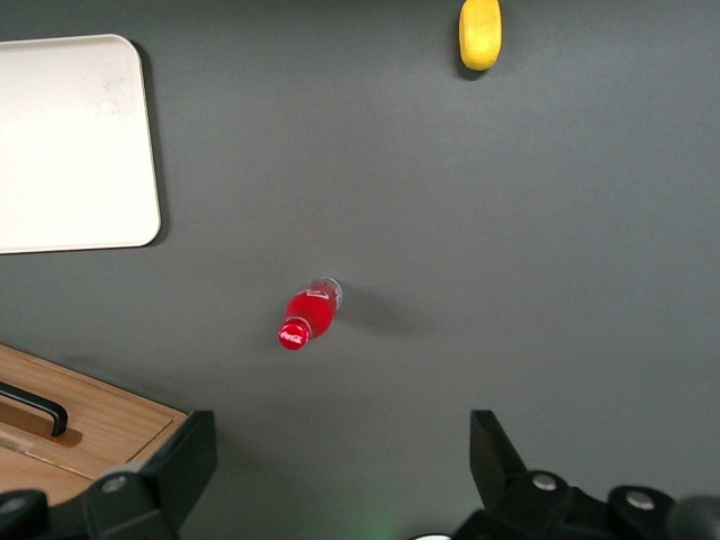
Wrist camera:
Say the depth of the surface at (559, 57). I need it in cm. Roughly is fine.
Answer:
Estimated at 54 centimetres.
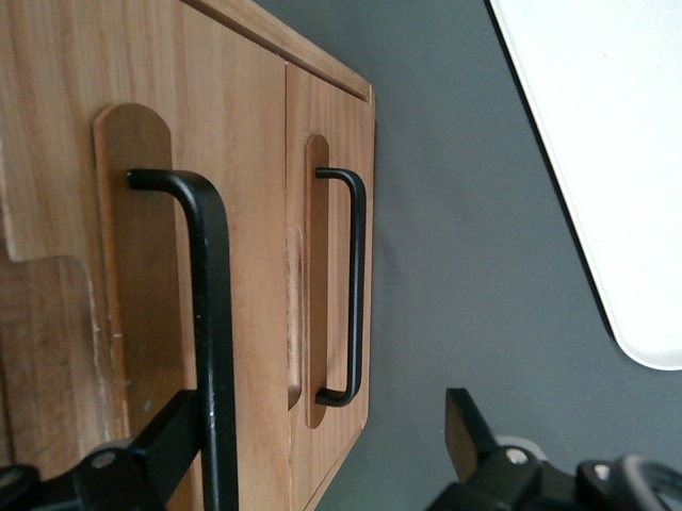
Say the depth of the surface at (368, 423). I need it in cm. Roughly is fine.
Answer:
Estimated at 45 centimetres.
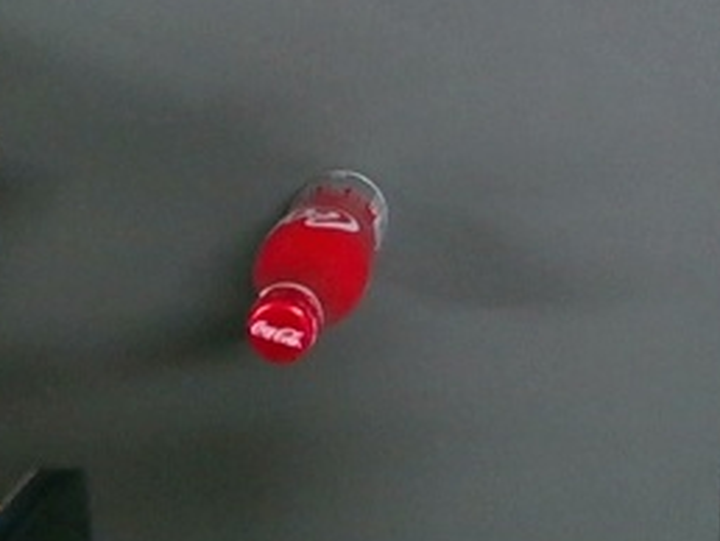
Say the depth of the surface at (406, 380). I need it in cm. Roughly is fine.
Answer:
Estimated at 65 centimetres.
